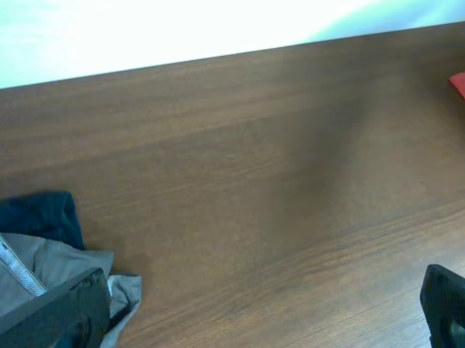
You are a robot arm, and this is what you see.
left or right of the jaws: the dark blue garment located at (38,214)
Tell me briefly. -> left
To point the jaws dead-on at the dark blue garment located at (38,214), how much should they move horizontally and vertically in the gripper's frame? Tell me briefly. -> You'd move 293 millimeters to the left and 159 millimeters down.
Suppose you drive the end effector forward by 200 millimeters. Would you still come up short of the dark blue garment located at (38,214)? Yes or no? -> Yes
